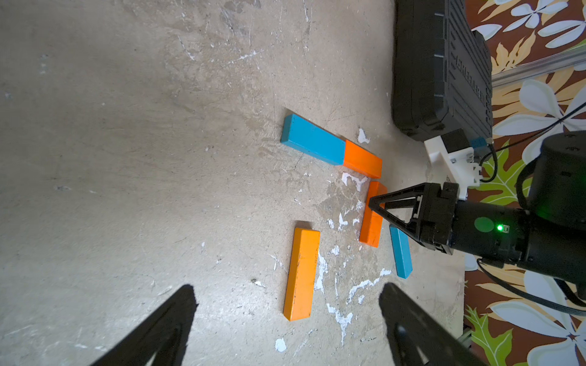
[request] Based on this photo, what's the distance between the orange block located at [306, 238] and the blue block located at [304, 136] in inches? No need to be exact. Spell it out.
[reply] Four inches.
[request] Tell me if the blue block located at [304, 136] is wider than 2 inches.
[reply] No.
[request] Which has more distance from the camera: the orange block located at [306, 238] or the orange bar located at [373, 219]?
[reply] The orange bar.
